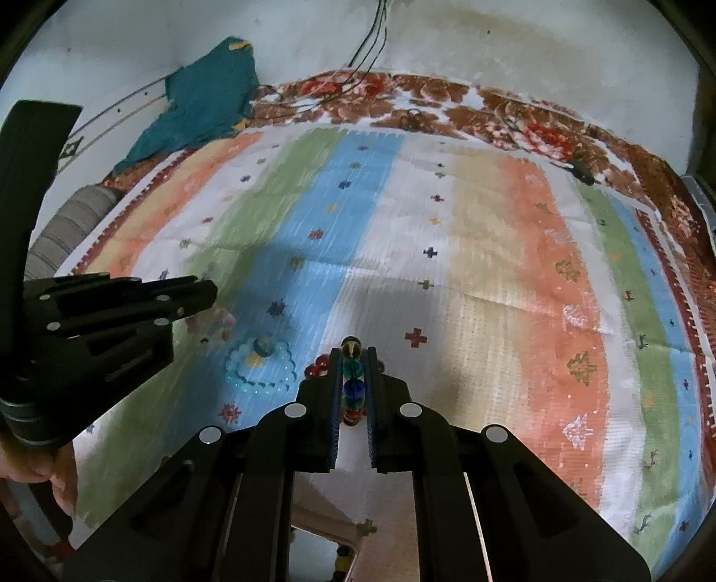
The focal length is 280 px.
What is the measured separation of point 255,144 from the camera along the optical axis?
0.531 meters

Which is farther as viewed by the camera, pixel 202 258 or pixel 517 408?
pixel 202 258

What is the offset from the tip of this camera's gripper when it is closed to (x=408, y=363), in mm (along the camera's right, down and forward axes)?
(44, 26, 103)

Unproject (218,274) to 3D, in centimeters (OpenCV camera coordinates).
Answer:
(-17.0, -2.2, 30.6)

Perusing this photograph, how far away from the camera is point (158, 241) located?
354mm

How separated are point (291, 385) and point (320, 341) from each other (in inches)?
1.92

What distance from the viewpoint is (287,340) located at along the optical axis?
254 millimetres

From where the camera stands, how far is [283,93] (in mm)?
702

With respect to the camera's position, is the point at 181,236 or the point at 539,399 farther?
the point at 181,236

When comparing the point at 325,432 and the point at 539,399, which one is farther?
the point at 539,399

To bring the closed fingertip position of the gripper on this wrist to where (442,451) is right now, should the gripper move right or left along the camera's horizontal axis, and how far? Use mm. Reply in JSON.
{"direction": "right", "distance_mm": 21}

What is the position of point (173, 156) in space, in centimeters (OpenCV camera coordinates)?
(-51.7, -38.2, 57.7)

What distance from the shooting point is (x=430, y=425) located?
0.070 m

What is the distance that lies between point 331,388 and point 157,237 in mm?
439

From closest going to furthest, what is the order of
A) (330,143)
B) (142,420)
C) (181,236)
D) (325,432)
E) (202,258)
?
(325,432), (142,420), (202,258), (181,236), (330,143)

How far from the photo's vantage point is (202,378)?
0.229 meters

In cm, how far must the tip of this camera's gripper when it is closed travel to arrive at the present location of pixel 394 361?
11.3

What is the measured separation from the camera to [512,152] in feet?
1.562

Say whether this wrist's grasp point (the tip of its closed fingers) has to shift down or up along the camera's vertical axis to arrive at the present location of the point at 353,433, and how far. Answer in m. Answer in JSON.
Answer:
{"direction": "down", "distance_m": 0.076}

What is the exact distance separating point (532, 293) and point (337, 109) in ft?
2.137

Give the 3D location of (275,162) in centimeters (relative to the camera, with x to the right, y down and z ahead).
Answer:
(-15.5, -24.4, 46.3)

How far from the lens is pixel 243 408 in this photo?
215 millimetres

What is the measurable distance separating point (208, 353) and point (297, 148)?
0.428 m

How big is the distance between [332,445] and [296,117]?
763 millimetres

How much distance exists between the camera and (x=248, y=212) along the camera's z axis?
1.234 feet

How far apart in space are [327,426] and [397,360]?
168 millimetres

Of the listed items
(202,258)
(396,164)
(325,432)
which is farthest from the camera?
(396,164)
